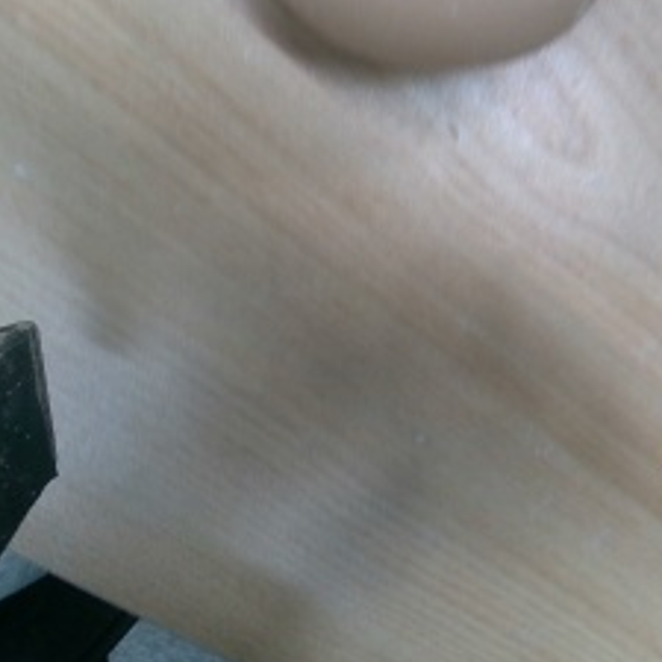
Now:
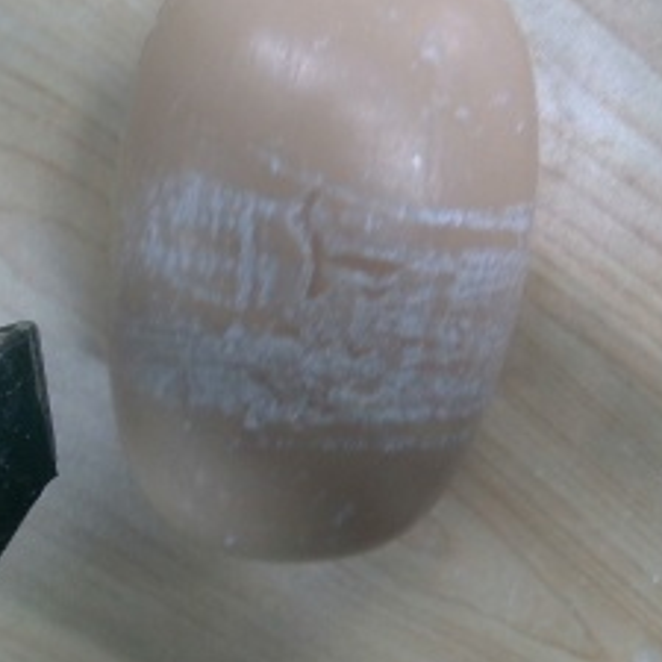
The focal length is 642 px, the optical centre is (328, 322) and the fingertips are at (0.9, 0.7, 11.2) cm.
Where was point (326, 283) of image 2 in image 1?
out of view
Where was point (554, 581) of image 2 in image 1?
out of view
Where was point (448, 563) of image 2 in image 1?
[590, 169]
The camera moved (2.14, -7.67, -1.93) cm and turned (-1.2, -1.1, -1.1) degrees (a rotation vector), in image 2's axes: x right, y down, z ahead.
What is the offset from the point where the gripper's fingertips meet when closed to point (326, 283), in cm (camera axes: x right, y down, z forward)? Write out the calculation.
Match in image 1: out of view, so can't triangulate
Estimated depth ≈ 7.1 cm
Right of the camera = (x - centre x) · depth / focal length = (326 - 328) · 7.1 / 642 = 0.0 cm
Down from the camera = (y - centre y) · depth / focal length = (283 - 322) · 7.1 / 642 = -0.4 cm
Offset = (right, down, depth) - fingertips = (0.0, -0.4, 7.1) - (0.9, 0.7, 11.2) = (-0.9, -1.1, -4.1) cm
Between the fingers? no
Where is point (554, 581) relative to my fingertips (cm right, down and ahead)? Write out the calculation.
Match in image 1: out of view, so can't triangulate
Estimated depth ≈ 13.3 cm
Right of the camera = (x - centre x) · depth / focal length = (554 - 328) · 13.3 / 642 = 4.7 cm
Down from the camera = (y - centre y) · depth / focal length = (581 - 322) · 13.3 / 642 = 5.4 cm
Offset = (right, down, depth) - fingertips = (4.7, 5.4, 13.3) - (0.9, 0.7, 11.2) = (3.8, 4.7, 2.1) cm
Between the fingers? no
